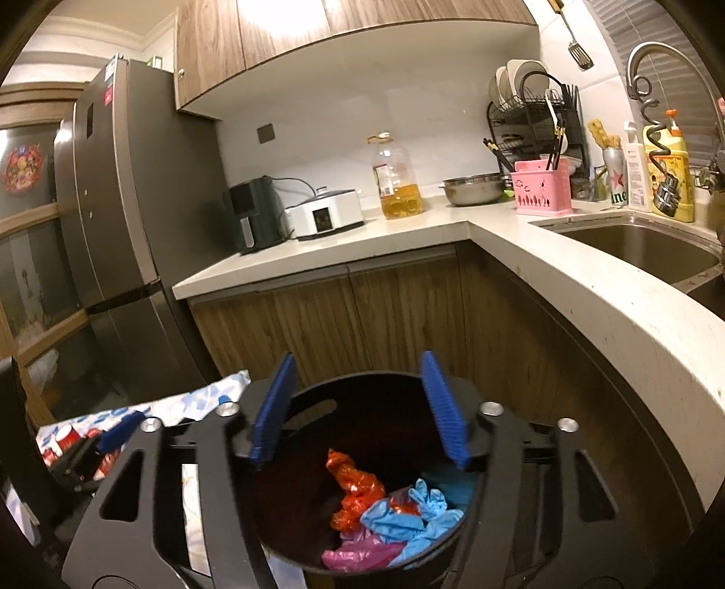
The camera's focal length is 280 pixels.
Judging by depth only, is point (277, 229) nearer to the viewer than point (546, 176)? Answer in JSON.

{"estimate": false}

Estimate the real-world distance between point (536, 130) and point (534, 166). (in centimeters) Answer in JSON.

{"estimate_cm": 62.5}

Which is nearer in depth, point (464, 170) or point (534, 166)? Answer in JSON.

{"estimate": "point (534, 166)"}

Is point (331, 332) less than 40 cm out from the lens? Answer in JSON.

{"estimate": false}

I'm trying to tell which is farther from the camera, point (536, 130) or point (319, 105). Answer in JSON.

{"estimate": "point (319, 105)"}

Please estimate how far point (546, 176) lies from point (464, 170). (in centimeters) Answer in JSON.

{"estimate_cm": 67.8}

Measure the straight-line distance from point (319, 105) to point (277, 229). (in centimeters) Answer in JSON.

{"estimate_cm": 62.4}

